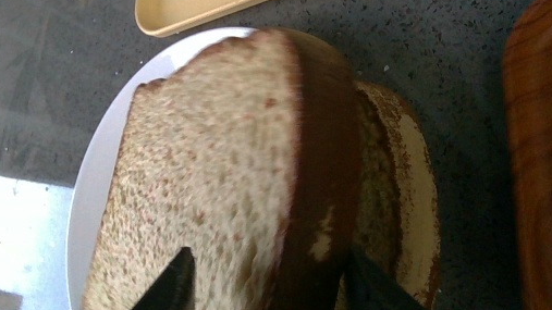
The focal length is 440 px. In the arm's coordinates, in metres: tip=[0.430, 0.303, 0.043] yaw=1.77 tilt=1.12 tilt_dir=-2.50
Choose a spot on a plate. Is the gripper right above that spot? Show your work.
Plate: pixel (90, 195)
Going straight down, the gripper lands at: (266, 260)
Offset right in the image ≈ -0.178 m
Offset up in the image ≈ 0.073 m
Image right, in the arm's axes = (cos(yaw), sin(yaw)) = (cos(1.77), sin(1.77)) = (-0.198, 0.980)
Image up, in the arm's axes = (-sin(yaw), cos(yaw)) = (-0.980, -0.198)
Move = offset right · image right + offset up · image up = -0.178 · (-0.198, 0.980) + 0.073 · (-0.980, -0.198) = (-0.036, -0.189) m
Goal = tip + move = (0.430, 0.303) + (-0.036, -0.189) = (0.394, 0.114) m
Distance to move = √((-0.036)² + (-0.189)²) = 0.192 m
Lined up (within 0.02 m)? 0.192 ≥ 0.02, so no
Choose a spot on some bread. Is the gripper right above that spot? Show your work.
Bread: pixel (237, 168)
Going straight down, the gripper lands at: (266, 260)
Offset right in the image ≈ -0.012 m
Offset up in the image ≈ 0.028 m
Image right, in the arm's axes = (cos(yaw), sin(yaw)) = (cos(1.77), sin(1.77)) = (-0.198, 0.980)
Image up, in the arm's axes = (-sin(yaw), cos(yaw)) = (-0.980, -0.198)
Move = offset right · image right + offset up · image up = -0.012 · (-0.198, 0.980) + 0.028 · (-0.980, -0.198) = (-0.025, -0.017) m
Goal = tip + move = (0.430, 0.303) + (-0.025, -0.017) = (0.405, 0.286) m
Distance to move = √((-0.025)² + (-0.017)²) = 0.030 m
Lined up (within 0.02 m)? 0.030 ≥ 0.02, so no
